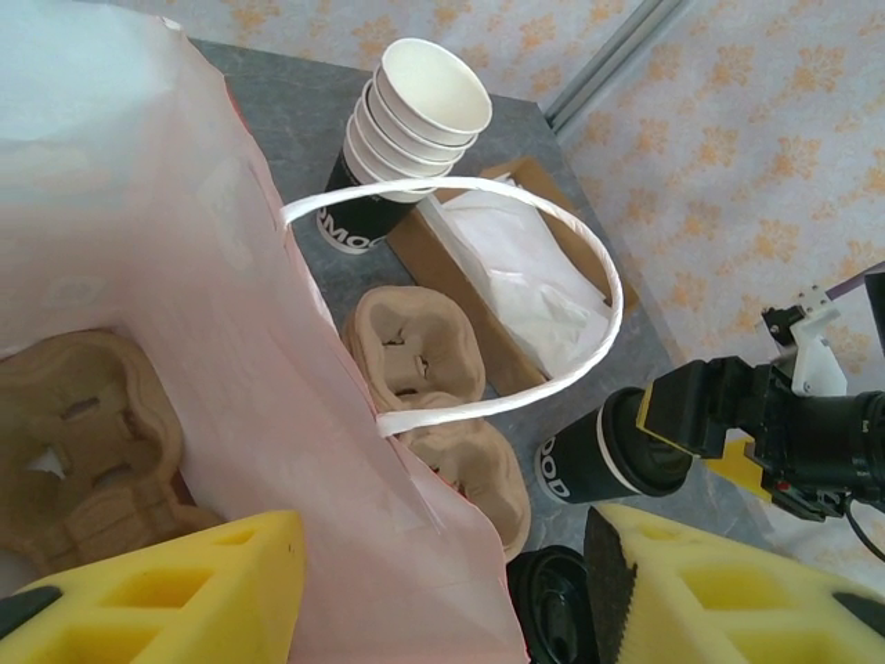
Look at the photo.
Question: If motion from the brown cup carrier seen at (x=80, y=394)'s position to the white handle seen at (x=401, y=421)'s position continued one more equal step, would it end up to the left or right of the white handle seen at (x=401, y=421)?
Answer: right

Question: Sweeping your eyes across this photo in one direction, from which side, left or right, should you start so that the white handle seen at (x=401, y=421) is seen before the brown cup carrier seen at (x=80, y=394)?
Answer: right

